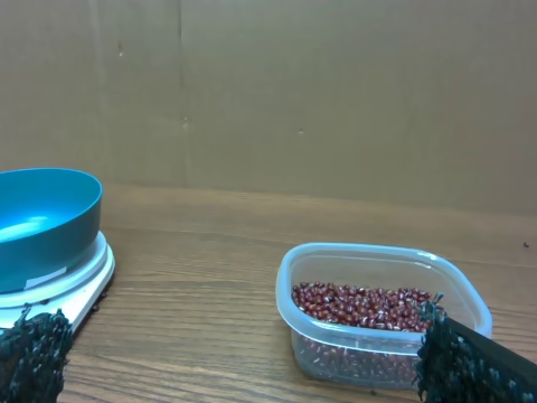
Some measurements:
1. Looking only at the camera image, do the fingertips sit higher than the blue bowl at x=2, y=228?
No.
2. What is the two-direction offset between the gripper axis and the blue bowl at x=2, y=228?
277 mm left, 125 mm down.
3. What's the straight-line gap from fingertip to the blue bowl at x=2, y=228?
412 mm.
